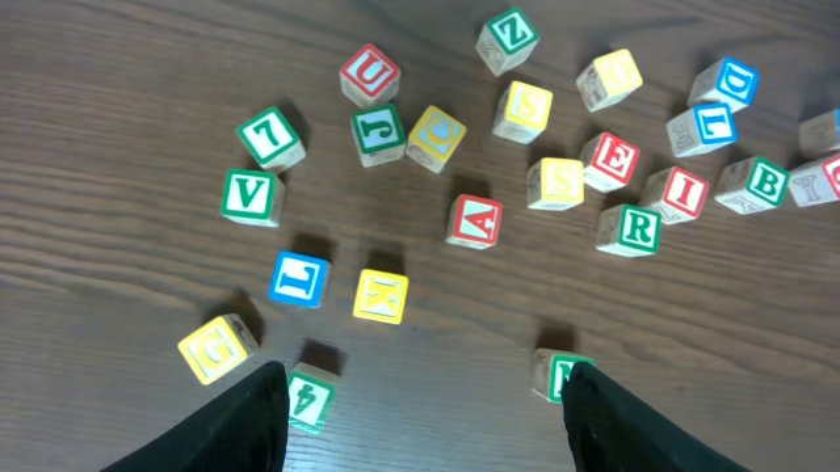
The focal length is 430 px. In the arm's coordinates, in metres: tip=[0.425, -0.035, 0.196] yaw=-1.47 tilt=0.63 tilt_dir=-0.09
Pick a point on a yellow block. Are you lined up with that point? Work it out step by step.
Yellow block: pixel (383, 287)
Where the gripper would land if lowered straight down: (380, 331)
Error right in the image ≈ 0.001 m
Error up in the image ≈ 0.029 m
Image right, in the arm's axes = (cos(yaw), sin(yaw)) = (cos(-1.47), sin(-1.47)) = (0.101, -0.995)
Image up, in the arm's axes = (-sin(yaw), cos(yaw)) = (0.995, 0.101)
Move = error right × image right + error up × image up = 0.001 × (0.101, -0.995) + 0.029 × (0.995, 0.101) = (0.029, 0.002) m
New position = tip + move = (0.425, -0.035) + (0.029, 0.002) = (0.454, -0.033) m
Length of the move = √(0.029² + 0.002²) = 0.029 m
Lined up (within 0.02 m)? 0.029 ≥ 0.02, so no
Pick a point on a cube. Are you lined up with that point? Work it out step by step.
Cube: pixel (751, 189)
Where the gripper would land if lowered straight down: (380, 331)
Error right in the image ≈ 0.265 m
Error up in the image ≈ 0.102 m
Image right, in the arm's axes = (cos(yaw), sin(yaw)) = (cos(-1.47), sin(-1.47)) = (0.101, -0.995)
Image up, in the arm's axes = (-sin(yaw), cos(yaw)) = (0.995, 0.101)
Move = error right × image right + error up × image up = 0.265 × (0.101, -0.995) + 0.102 × (0.995, 0.101) = (0.128, -0.253) m
New position = tip + move = (0.425, -0.035) + (0.128, -0.253) = (0.553, -0.288) m
Length of the move = √(0.128² + (-0.253)²) = 0.284 m
Lined up (within 0.02 m)? 0.284 ≥ 0.02, so no
